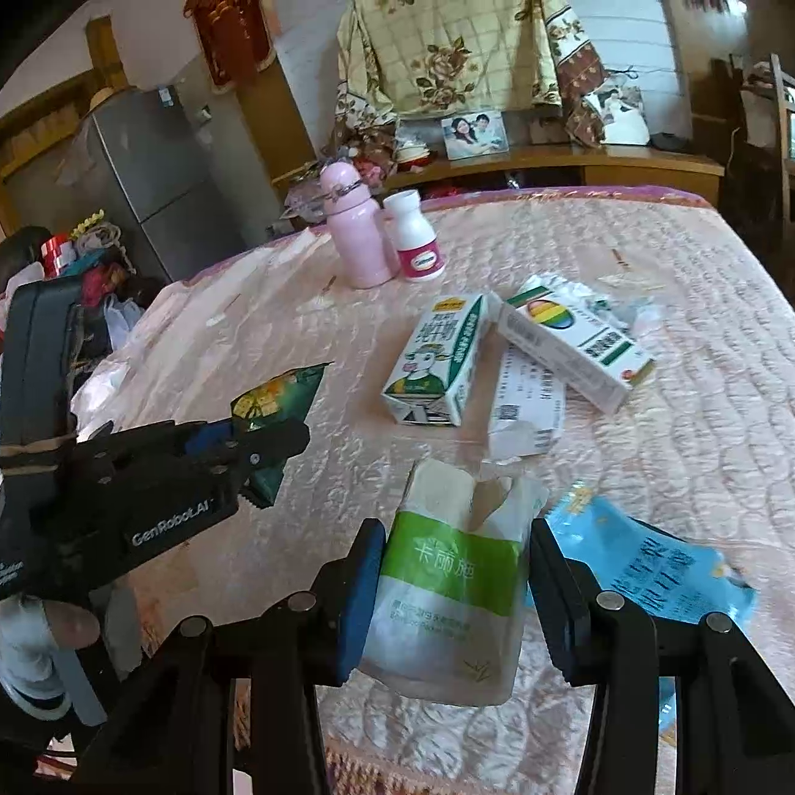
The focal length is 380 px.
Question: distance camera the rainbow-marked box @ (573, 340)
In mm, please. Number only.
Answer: 222

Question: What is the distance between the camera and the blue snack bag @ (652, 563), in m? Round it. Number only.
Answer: 0.15

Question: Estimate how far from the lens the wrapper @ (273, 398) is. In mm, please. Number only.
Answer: 181

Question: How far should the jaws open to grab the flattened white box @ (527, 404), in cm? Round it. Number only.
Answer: 5

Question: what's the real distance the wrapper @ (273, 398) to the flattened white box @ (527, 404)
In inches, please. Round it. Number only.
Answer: 6

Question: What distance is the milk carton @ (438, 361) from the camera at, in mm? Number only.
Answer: 249

